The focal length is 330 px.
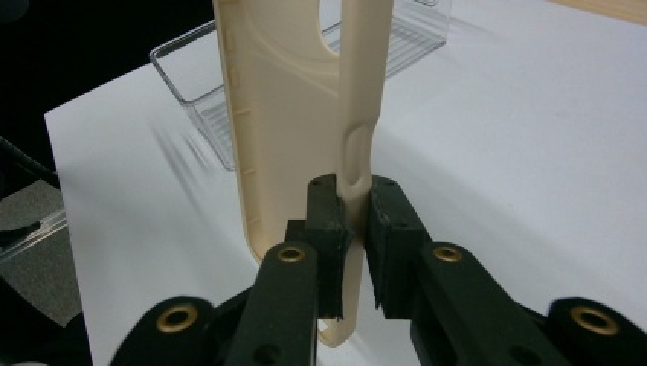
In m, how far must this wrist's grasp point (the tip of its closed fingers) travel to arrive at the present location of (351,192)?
0.022

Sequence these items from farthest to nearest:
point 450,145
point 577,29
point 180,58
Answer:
point 180,58, point 577,29, point 450,145

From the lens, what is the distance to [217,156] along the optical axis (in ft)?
0.938

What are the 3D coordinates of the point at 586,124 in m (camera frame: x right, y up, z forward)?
(0.192, 0.043, 0.238)

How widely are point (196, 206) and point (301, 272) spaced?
214 millimetres

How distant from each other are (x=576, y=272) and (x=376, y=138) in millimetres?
155

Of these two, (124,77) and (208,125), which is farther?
(124,77)

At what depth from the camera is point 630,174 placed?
20.8cm

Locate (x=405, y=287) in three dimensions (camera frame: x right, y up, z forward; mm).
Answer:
(20, -24, 78)

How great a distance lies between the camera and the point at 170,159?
29.5cm

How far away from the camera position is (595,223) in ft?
0.635

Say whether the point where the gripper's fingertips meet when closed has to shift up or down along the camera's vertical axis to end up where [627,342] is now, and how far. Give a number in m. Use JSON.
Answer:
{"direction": "down", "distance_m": 0.016}

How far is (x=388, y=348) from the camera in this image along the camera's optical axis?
0.173 m

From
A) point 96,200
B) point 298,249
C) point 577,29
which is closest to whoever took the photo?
point 298,249

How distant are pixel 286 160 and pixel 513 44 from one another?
0.894 ft

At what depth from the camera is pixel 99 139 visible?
13.18 inches

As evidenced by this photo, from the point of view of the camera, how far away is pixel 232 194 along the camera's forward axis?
10.13 inches

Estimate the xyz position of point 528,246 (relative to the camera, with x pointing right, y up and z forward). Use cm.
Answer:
(12.1, -3.7, 19.2)

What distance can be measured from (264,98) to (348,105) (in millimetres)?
91

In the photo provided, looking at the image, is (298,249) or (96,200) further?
(96,200)

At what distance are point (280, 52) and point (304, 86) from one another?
21 millimetres

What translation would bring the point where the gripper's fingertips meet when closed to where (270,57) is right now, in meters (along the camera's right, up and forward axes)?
(-0.030, 0.059, 0.022)

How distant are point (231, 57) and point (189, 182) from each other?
5.41 inches

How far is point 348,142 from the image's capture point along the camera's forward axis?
0.083 m

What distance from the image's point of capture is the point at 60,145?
0.341 meters

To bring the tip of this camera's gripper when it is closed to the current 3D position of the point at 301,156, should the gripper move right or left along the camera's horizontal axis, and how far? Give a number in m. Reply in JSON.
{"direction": "left", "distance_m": 0.018}

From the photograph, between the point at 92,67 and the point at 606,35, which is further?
the point at 92,67
